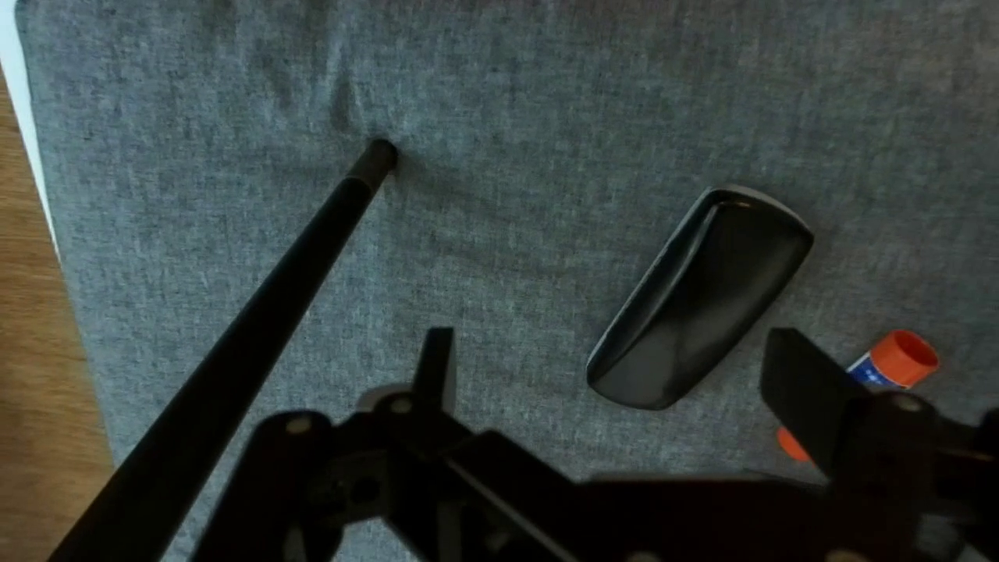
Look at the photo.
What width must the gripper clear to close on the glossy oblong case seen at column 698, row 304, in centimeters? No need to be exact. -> 7 centimeters.
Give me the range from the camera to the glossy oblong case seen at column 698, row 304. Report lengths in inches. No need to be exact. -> 12 inches.
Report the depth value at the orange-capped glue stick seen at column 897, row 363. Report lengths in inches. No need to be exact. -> 12 inches.
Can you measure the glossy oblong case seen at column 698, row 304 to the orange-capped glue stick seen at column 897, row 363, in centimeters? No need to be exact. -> 11 centimeters.
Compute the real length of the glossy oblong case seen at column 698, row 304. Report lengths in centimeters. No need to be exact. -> 15 centimeters.
